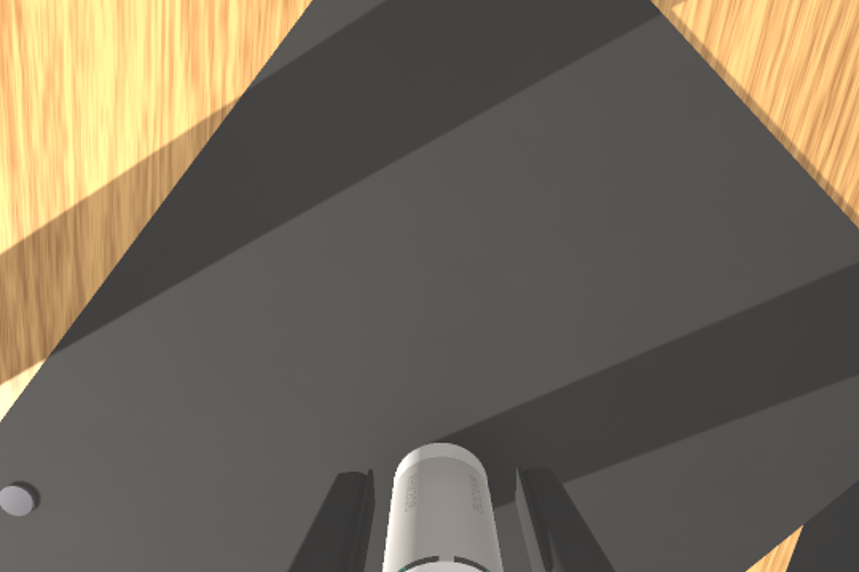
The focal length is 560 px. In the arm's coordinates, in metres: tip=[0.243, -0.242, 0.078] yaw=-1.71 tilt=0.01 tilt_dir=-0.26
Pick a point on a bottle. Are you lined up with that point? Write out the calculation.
Bottle: at (442, 566)
Spot straight below the gripper: (438, 298)
Gap right in the picture ≈ -0.001 m
Gap up in the picture ≈ -0.077 m
Picture right, in the arm's axes = (cos(yaw), sin(yaw)) = (cos(-1.71), sin(-1.71)) = (-0.139, -0.990)
Picture up, in the arm's axes = (-sin(yaw), cos(yaw)) = (0.990, -0.139)
Move = gap right · picture right + gap up · picture up = -0.001 · (-0.139, -0.990) + (-0.077) · (0.990, -0.139) = (-0.076, 0.012) m
Target = tip + move = (0.243, -0.242) + (-0.076, 0.012) = (0.167, -0.230) m
Distance to move = √((-0.076)² + 0.012²) = 0.077 m
Lined up (within 0.02 m)? 0.077 ≥ 0.02, so no
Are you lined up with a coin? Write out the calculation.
Coin: at (16, 499)
Spot straight below the gripper: (438, 298)
Gap right in the picture ≈ -0.230 m
Gap up in the picture ≈ -0.105 m
Picture right, in the arm's axes = (cos(yaw), sin(yaw)) = (cos(-1.71), sin(-1.71)) = (-0.139, -0.990)
Picture up, in the arm's axes = (-sin(yaw), cos(yaw)) = (0.990, -0.139)
Move = gap right · picture right + gap up · picture up = -0.230 · (-0.139, -0.990) + (-0.105) · (0.990, -0.139) = (-0.072, 0.242) m
Target = tip + move = (0.243, -0.242) + (-0.072, 0.242) = (0.171, 0.000) m
Distance to move = √((-0.072)² + 0.242²) = 0.252 m
Lined up (within 0.02 m)? 0.252 ≥ 0.02, so no
